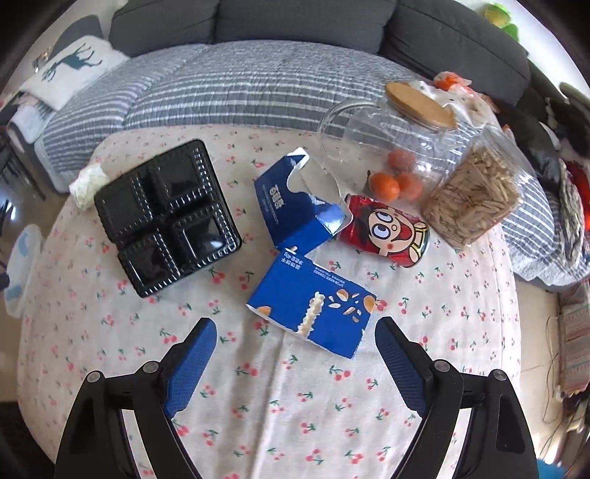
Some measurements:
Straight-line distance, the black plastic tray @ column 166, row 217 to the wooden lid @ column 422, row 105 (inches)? 10.3
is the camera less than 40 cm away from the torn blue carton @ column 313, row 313 Yes
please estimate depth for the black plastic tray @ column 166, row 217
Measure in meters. 0.157
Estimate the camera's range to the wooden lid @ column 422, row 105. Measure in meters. 0.166
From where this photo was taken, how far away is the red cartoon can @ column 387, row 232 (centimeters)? 18.7
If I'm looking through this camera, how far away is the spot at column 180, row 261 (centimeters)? 17.0
